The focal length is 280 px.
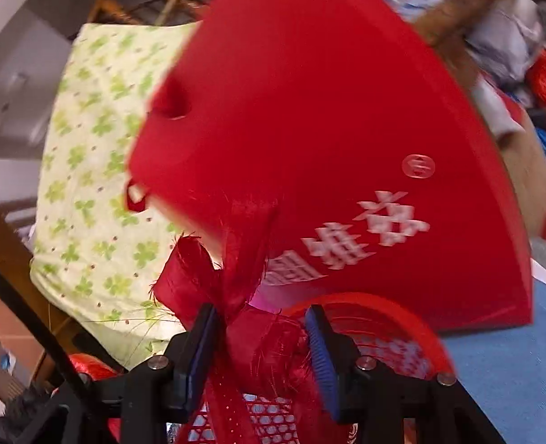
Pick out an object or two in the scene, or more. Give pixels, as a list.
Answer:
- red ribbon bow (208, 280)

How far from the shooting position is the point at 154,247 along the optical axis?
99.8cm

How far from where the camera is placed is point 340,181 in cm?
12.5

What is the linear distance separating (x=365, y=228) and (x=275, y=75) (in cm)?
8.7

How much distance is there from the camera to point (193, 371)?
7.0 centimetres

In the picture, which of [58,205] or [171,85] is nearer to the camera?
[171,85]

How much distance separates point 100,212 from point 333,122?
3.715 feet

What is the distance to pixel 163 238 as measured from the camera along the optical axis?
0.997 m

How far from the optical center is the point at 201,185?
155mm

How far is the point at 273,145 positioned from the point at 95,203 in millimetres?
1116

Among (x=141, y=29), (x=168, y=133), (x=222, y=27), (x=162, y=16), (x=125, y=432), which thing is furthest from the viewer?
(x=162, y=16)

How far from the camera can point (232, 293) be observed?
11.2 cm

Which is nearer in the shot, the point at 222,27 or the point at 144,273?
the point at 222,27

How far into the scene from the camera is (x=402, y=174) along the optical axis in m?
0.111

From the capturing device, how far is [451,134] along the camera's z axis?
0.090 metres

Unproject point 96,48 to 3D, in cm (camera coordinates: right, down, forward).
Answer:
(-72.0, -74.4, 80.4)

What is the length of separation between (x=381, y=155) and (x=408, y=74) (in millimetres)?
38

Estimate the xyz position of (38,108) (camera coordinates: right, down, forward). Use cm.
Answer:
(-261.4, -134.9, 206.2)
